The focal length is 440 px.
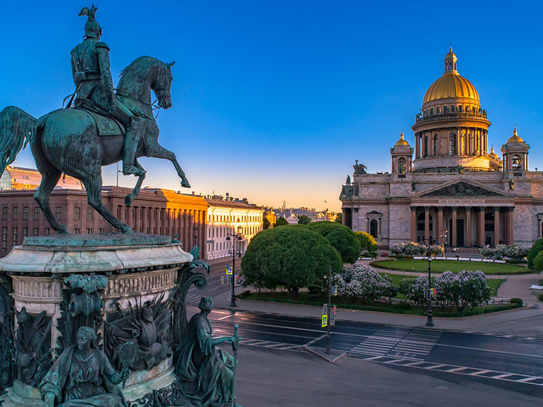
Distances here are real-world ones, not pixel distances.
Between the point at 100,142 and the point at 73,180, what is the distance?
209 feet

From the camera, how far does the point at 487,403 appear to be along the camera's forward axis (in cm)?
1740

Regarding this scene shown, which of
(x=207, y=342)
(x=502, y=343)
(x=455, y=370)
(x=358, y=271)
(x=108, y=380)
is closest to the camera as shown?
(x=108, y=380)

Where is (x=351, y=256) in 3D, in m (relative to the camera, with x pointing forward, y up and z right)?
(60.46, -7.37, 11.12)

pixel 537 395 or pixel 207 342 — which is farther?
pixel 537 395

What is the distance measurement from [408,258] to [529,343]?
49.7 m

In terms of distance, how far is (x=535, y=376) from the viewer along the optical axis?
20.8m

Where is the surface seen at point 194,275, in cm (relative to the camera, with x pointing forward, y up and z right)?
(803, -130, -140)

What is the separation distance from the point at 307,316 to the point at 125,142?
29.6 m

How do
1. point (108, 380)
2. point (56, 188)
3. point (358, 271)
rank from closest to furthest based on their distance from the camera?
point (108, 380) < point (358, 271) < point (56, 188)

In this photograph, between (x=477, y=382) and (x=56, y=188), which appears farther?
(x=56, y=188)

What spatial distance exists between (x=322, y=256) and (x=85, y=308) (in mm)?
34235

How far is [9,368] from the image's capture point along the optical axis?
6.93m

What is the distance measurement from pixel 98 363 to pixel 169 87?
526 centimetres

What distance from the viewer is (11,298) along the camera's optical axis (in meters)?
7.02

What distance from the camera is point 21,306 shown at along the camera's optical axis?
22.3 ft

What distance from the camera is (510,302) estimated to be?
127 ft

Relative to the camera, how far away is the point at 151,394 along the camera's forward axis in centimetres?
689

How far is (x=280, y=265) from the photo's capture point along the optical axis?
126 ft

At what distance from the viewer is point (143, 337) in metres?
6.92

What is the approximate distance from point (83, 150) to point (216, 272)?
2231 inches

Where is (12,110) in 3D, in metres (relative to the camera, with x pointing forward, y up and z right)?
(6.91, 1.44, -3.99)

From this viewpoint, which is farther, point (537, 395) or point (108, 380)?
point (537, 395)
